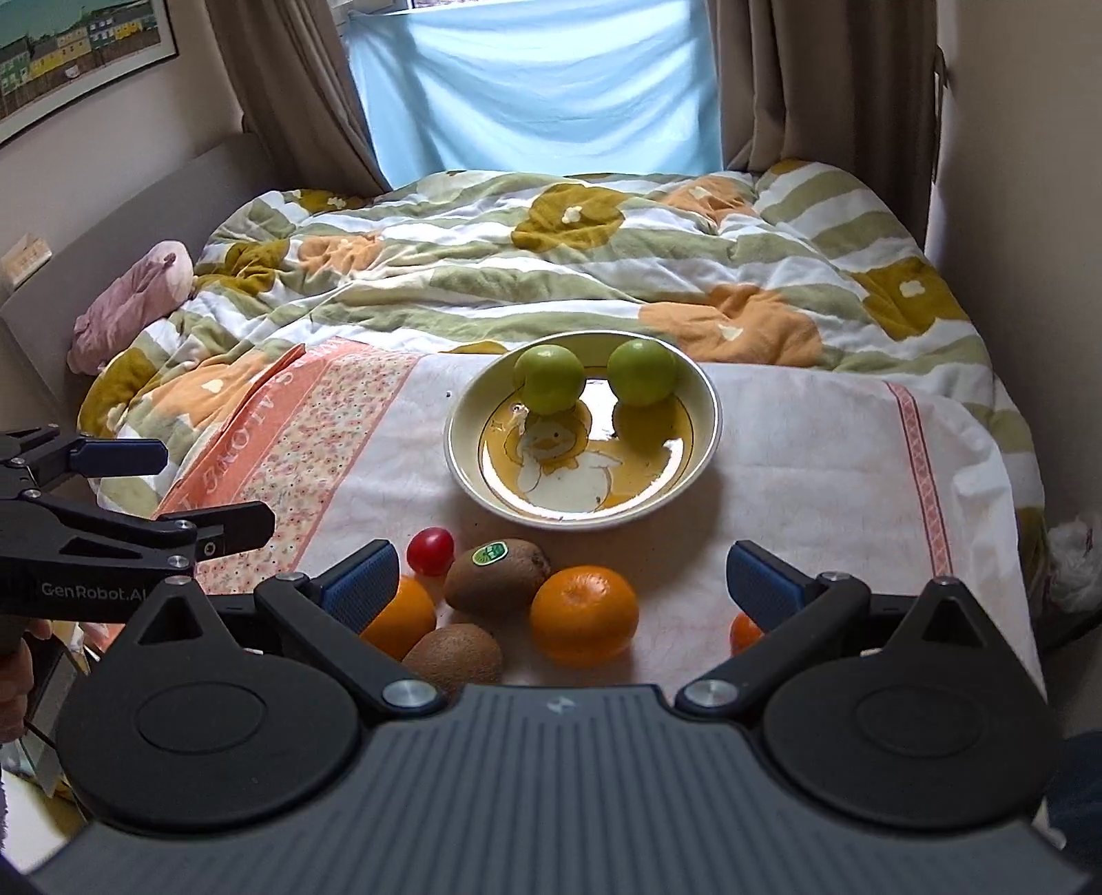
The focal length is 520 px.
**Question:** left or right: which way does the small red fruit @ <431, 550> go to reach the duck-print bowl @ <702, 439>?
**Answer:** Right.

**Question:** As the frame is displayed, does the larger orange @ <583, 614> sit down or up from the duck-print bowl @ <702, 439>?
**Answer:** Down.

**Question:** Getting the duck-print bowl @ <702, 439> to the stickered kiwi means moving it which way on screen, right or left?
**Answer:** Left.

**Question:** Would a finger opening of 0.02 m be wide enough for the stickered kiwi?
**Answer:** No.

